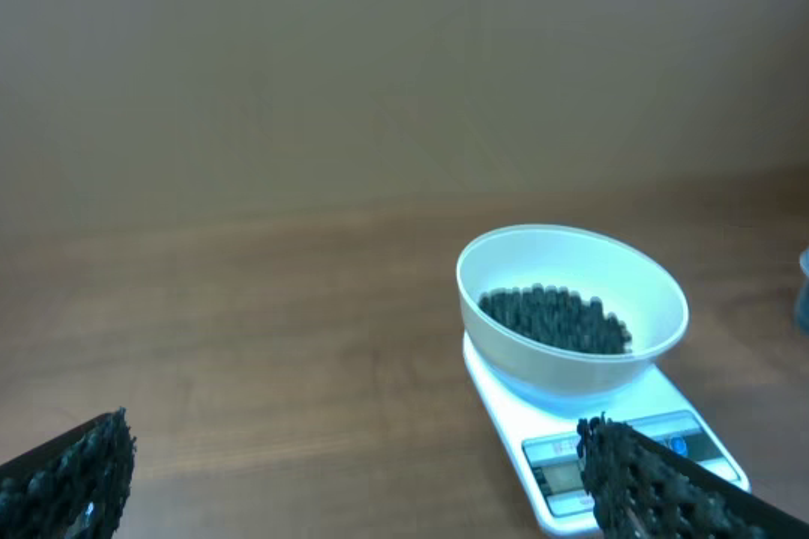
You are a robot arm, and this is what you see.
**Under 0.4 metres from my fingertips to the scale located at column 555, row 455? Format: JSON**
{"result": true}

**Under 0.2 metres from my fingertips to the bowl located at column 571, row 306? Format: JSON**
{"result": false}

